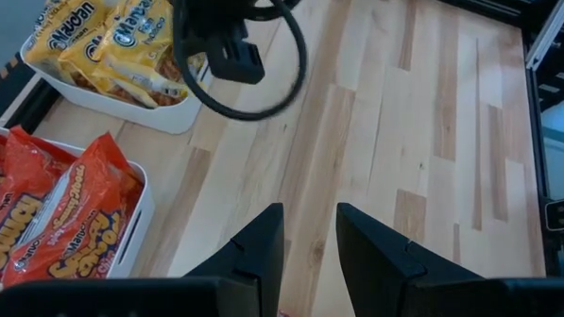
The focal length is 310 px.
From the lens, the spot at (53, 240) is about 22.9 cm away.
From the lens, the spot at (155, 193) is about 38.6 cm away.
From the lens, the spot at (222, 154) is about 42.2 cm away.
